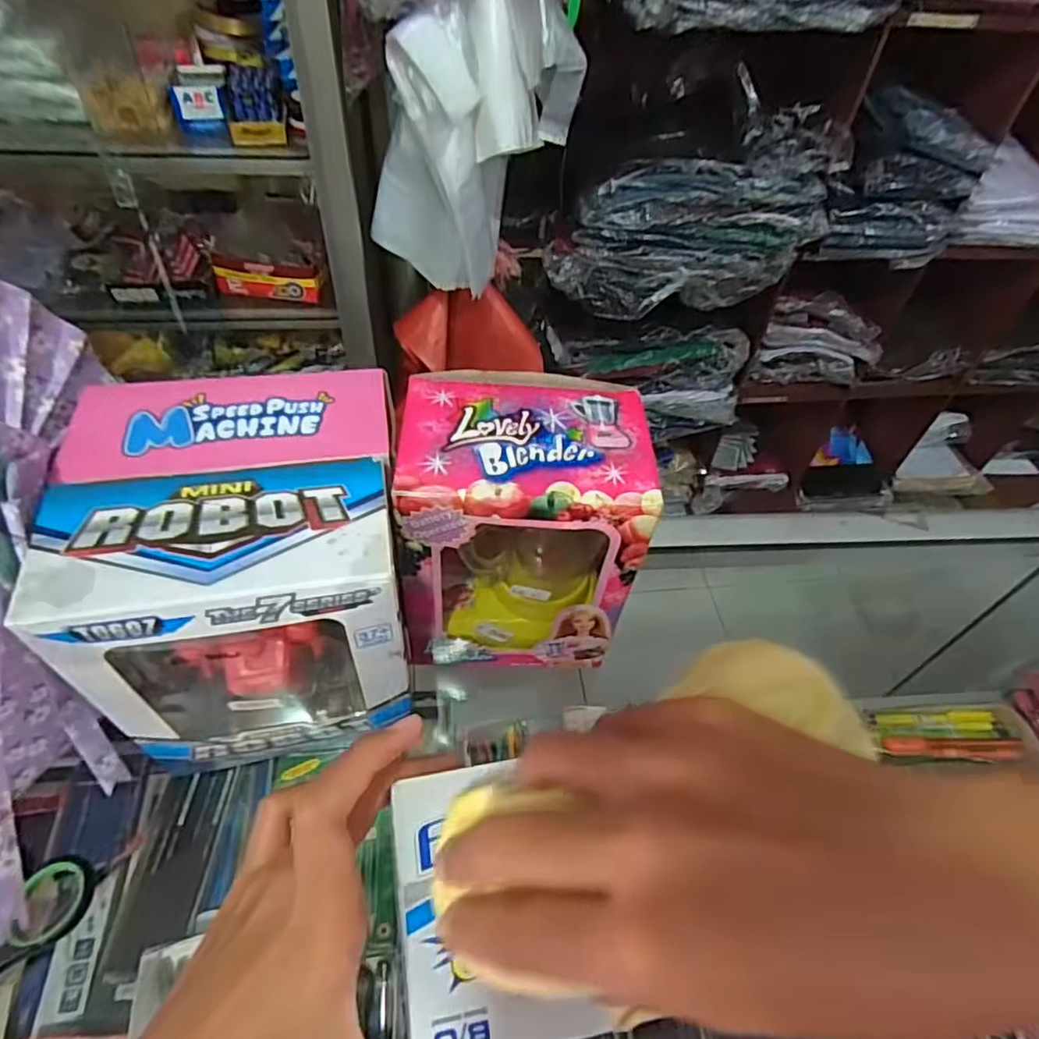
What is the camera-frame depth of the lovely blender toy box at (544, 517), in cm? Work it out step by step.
Edge pixels: (527, 373), (527, 665)
True size across the view: about 15.0 cm
Size in pixels = 665 - 373 = 292 px
Focal length: about 620 px
Depth = focal length * true size / size in pixels = 620 * 15.0 / 292 = 31.8 cm
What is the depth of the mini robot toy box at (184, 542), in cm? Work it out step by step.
Edge pixels: (7, 611), (401, 611)
True size across the view: about 18.0 cm
Size in pixels = 401 - 7 = 394 px
Depth = focal length * true size / size in pixels = 620 * 18.0 / 394 = 28.3 cm
